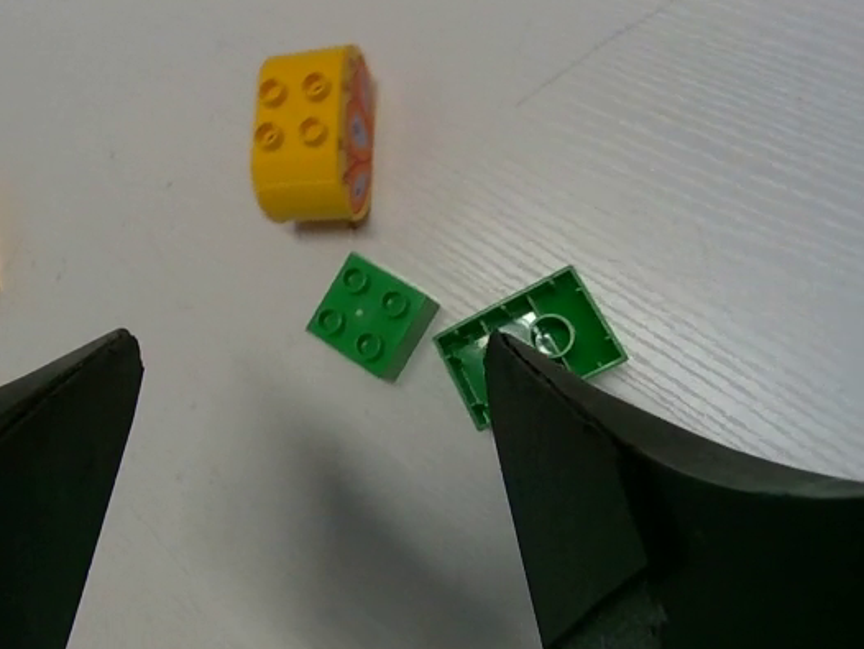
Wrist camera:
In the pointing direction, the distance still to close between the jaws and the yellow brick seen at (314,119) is 90 mm.
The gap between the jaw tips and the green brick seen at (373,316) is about 65 mm.
